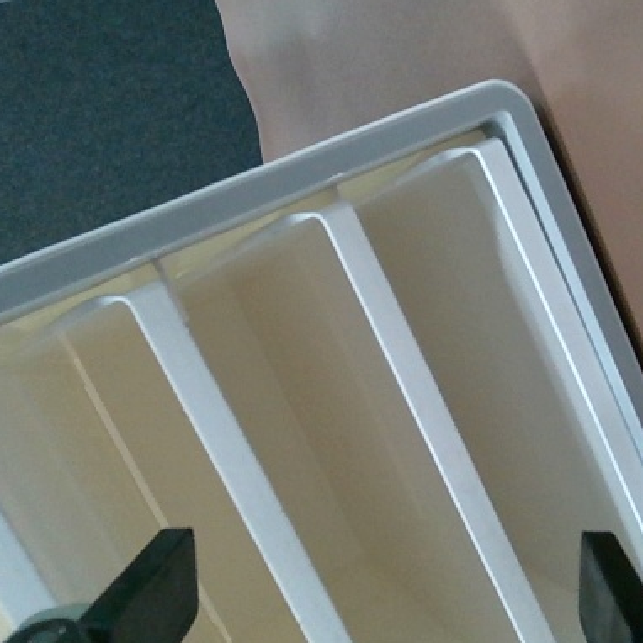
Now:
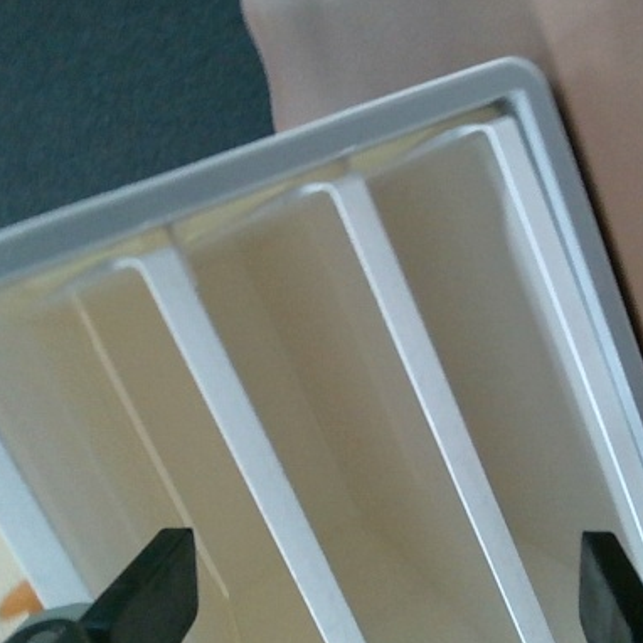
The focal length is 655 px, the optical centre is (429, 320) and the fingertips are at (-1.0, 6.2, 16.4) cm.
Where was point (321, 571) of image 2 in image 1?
[326, 612]
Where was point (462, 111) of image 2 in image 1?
[448, 135]
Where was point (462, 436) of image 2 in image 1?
[463, 461]
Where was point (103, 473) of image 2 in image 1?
[99, 520]
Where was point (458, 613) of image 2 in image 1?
out of view
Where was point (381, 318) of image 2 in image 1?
[376, 344]
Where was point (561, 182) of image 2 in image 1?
[551, 200]
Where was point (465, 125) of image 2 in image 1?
[452, 149]
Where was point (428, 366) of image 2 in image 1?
[425, 389]
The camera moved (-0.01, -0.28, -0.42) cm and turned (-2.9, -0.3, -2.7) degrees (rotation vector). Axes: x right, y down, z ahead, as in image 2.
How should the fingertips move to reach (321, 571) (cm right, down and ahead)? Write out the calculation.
Match in image 1: (326, 612)
Lens distortion: small
With the camera's turn undone = (326, 612) rotated by (2.9, 0.3, 2.7) degrees = (319, 568)
Parallax in y = 568 - 571 = -3 px, too small to triangulate
Depth by eye ~ 22.0 cm
Right of the camera = (x - centre x) * depth / focal length = (321 - 429) * 22.0 / 655 = -3.6 cm
Down from the camera = (y - centre y) * depth / focal length = (571 - 320) * 22.0 / 655 = 8.4 cm
From the fingertips = (right, down, depth) - fingertips = (-3.6, 8.4, 22.0) - (-1.0, 6.2, 16.4) = (-2.6, 2.2, 5.6) cm
Would the fingertips close on that exact spot? no
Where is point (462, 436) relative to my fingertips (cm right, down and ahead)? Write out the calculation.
Match in image 1: (463, 461)
Lens distortion: small
With the camera's turn undone = (463, 461) rotated by (2.9, 0.3, 2.7) degrees = (460, 428)
Parallax in y = 428 - 436 = -8 px, too small to triangulate
Depth by eye ~ 24.4 cm
Right of the camera = (x - centre x) * depth / focal length = (462 - 429) * 24.4 / 655 = 1.2 cm
Down from the camera = (y - centre y) * depth / focal length = (436 - 320) * 24.4 / 655 = 4.3 cm
From the fingertips = (right, down, depth) - fingertips = (1.2, 4.3, 24.4) - (-1.0, 6.2, 16.4) = (2.2, -1.9, 8.0) cm
Would the fingertips close on that exact spot? no
